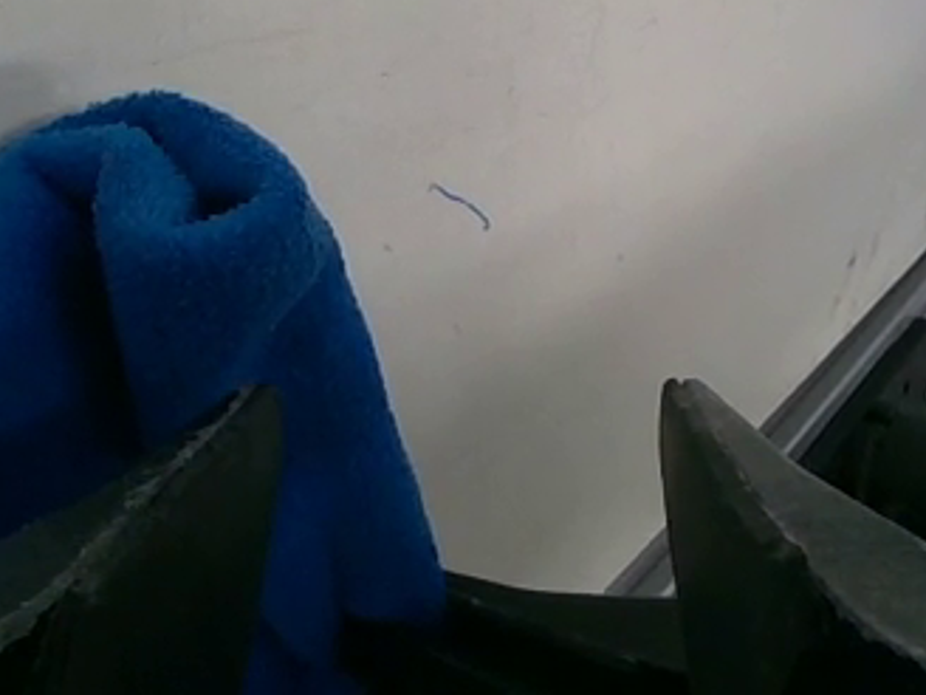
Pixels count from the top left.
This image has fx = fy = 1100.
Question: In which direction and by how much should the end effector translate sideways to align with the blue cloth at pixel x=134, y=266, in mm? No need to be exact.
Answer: Looks like 46 millimetres to the left.

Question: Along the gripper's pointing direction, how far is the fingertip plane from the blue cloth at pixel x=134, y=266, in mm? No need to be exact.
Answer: 13 millimetres from the fingertips.

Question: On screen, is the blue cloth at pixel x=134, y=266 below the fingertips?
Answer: No.

